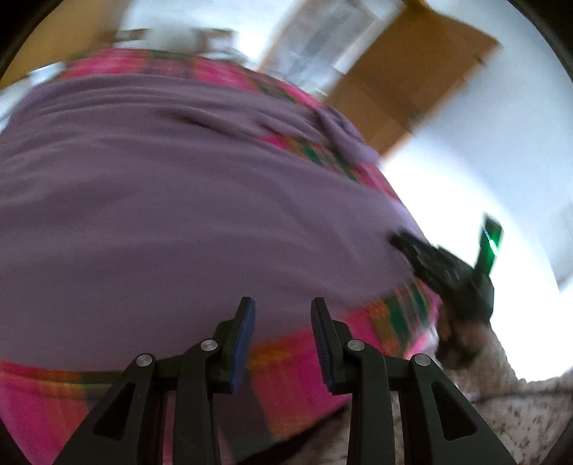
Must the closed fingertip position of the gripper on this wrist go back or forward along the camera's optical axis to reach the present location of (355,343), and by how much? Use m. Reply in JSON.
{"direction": "back", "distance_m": 0.054}

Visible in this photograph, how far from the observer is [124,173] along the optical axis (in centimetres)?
12.3

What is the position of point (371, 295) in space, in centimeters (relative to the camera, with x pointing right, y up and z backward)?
(8.7, -5.1, -20.8)

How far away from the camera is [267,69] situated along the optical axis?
1.412m

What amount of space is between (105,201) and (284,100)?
18.03 inches

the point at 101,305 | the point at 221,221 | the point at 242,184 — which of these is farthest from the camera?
the point at 242,184

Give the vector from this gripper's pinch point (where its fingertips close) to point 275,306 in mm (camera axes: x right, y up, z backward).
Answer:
(-6, -6, -14)

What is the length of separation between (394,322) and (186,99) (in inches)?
14.56

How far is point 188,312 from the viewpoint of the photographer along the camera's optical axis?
0.112 meters

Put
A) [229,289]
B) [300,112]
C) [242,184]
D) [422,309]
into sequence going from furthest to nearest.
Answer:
[300,112], [422,309], [242,184], [229,289]

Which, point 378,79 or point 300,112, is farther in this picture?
point 378,79

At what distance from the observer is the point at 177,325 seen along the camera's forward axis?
104 mm

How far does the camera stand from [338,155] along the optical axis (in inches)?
14.96

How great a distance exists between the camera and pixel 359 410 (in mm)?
47

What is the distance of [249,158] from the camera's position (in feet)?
0.688

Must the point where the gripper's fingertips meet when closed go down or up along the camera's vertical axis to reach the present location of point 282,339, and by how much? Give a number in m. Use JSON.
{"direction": "down", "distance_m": 0.027}

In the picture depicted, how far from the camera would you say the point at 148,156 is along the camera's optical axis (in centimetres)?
14.2

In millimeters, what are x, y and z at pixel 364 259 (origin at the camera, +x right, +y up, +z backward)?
(86, -15, -232)

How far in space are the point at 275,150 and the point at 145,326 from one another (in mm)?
226

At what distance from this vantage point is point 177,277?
0.386ft

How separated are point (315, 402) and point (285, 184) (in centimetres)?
19.7

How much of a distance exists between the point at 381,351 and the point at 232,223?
17.5 cm

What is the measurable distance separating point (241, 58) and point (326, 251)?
1.323 metres

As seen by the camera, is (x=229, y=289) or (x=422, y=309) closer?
(x=229, y=289)

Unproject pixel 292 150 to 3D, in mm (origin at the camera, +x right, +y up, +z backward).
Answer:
(9, 134, -289)

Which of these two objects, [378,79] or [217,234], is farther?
[378,79]

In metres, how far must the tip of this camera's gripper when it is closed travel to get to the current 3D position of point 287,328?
0.023
